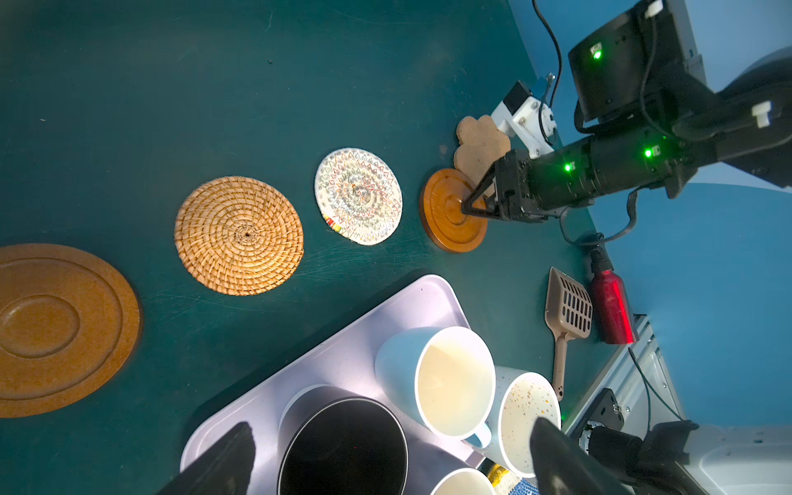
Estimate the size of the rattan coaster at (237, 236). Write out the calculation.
Physical size: about 10.5 cm
Edges: (239, 176), (239, 295)
Apparent size = 295 - 176 = 119 px
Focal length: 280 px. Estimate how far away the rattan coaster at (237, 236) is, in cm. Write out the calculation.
Distance from the camera = focal length * physical size / apparent size = 280 * 10.5 / 119 = 24.7 cm
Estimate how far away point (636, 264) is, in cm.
55.0
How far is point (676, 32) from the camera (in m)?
0.205
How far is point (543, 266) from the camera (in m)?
0.454
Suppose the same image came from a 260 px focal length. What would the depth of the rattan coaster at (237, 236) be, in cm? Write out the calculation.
Distance from the camera = focal length * physical size / apparent size = 260 * 10.5 / 119 = 22.9 cm
